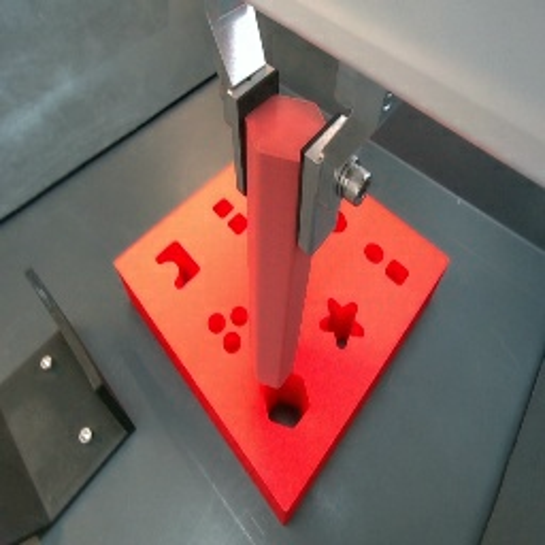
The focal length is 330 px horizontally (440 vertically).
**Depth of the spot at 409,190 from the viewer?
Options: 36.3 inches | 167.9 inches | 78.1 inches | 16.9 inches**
16.9 inches

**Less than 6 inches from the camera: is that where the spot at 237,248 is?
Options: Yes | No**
No

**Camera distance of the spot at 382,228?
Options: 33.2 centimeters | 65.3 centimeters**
33.2 centimeters

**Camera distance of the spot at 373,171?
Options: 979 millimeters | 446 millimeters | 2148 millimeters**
446 millimeters

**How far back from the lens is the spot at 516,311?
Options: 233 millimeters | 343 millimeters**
343 millimeters

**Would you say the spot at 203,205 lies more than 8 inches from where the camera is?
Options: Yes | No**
Yes

